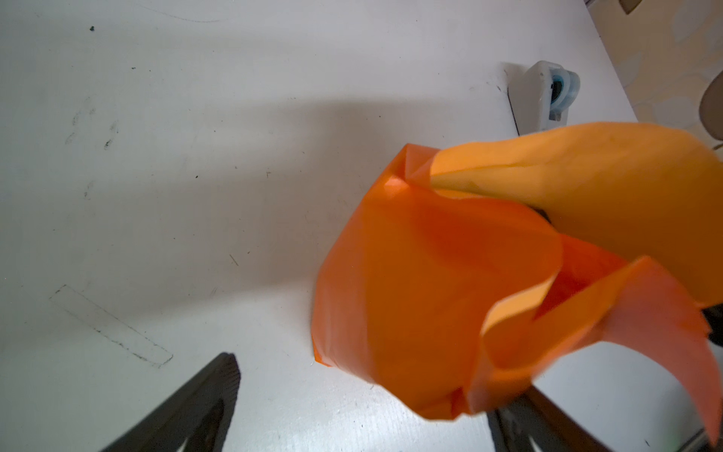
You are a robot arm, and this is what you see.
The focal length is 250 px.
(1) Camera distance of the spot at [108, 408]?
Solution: Approximately 0.174 metres
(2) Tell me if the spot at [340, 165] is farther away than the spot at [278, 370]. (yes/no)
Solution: Yes
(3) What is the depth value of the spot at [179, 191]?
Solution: Approximately 0.219 metres
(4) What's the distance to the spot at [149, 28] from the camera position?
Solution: Approximately 0.247 metres
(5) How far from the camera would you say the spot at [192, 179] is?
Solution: Approximately 0.225 metres
